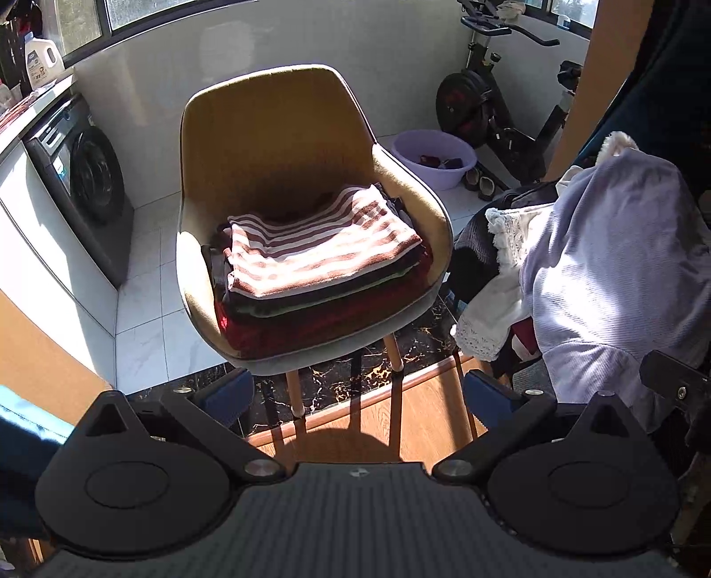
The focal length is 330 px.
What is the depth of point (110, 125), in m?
1.171
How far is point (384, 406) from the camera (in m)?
1.004
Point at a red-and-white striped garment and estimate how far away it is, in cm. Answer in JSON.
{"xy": [354, 237], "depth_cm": 67.3}
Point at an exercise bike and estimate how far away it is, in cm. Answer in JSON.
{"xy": [472, 111], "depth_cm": 153.6}
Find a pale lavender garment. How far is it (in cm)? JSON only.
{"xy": [616, 278], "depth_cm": 42.4}
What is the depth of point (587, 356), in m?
0.429
